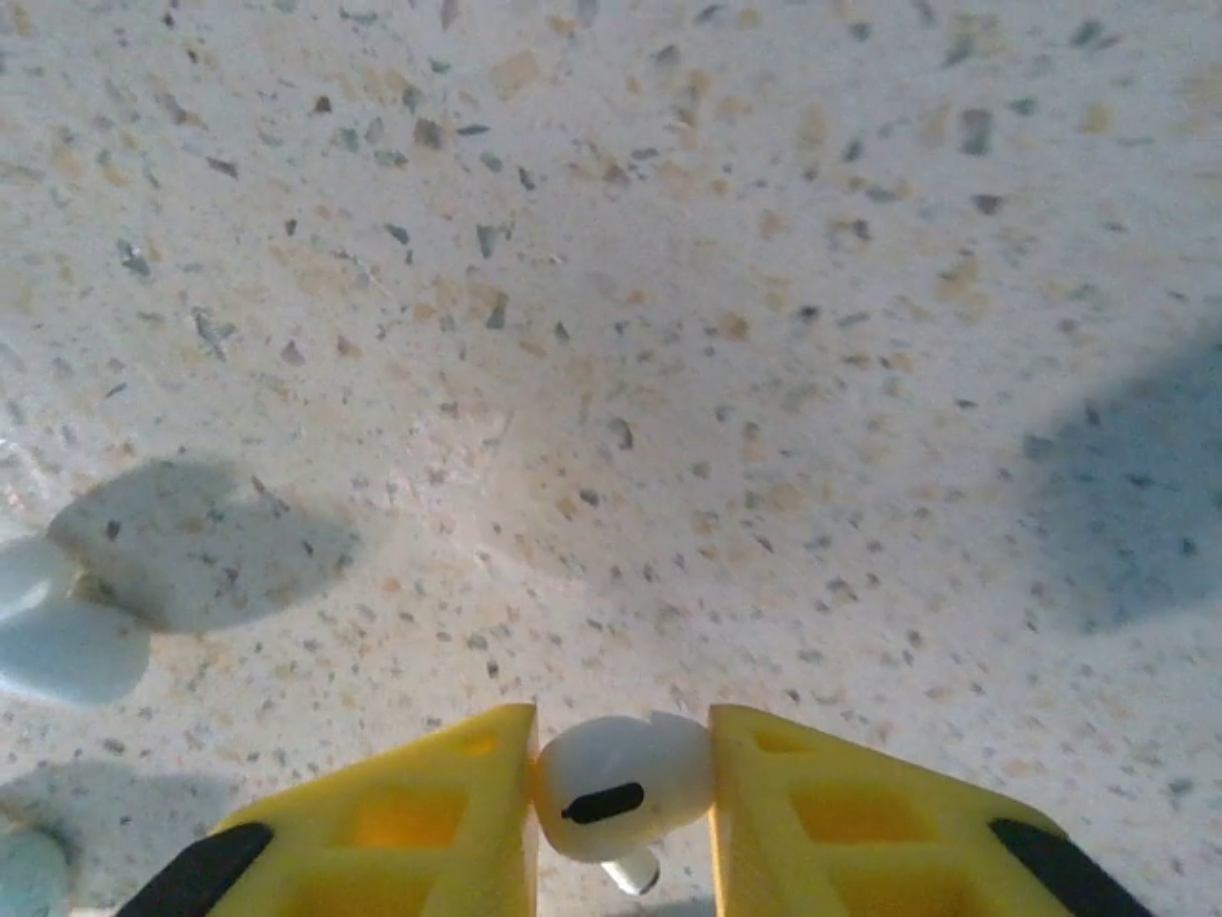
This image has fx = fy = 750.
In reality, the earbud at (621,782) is 1.8 cm wide.
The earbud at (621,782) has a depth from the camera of 8.1 cm.
